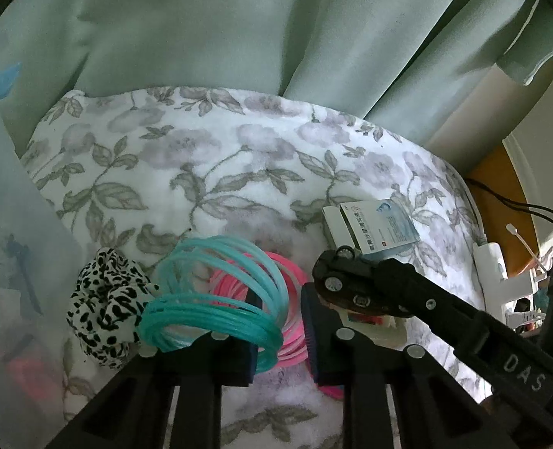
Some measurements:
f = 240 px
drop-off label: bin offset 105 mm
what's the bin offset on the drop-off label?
The bin offset is 105 mm.
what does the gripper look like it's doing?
Reaching for an item in a pile
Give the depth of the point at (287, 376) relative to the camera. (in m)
Maybe 0.129m.
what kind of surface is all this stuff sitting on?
It's a light fabric-like surface with a grey floral and leaf print.
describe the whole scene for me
A teal ribbed, curved gripper is over a small cluster of items, including pink rings, a black object, a small pale boxy item and a black-and-white speckled piece. They sit on a patterned surface with a grey-green curtain-like fabric behind. Dark, blurry cylindrical parts with white markings fill the lower foreground.
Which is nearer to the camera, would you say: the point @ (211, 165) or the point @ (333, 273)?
Looks like the point @ (333, 273).
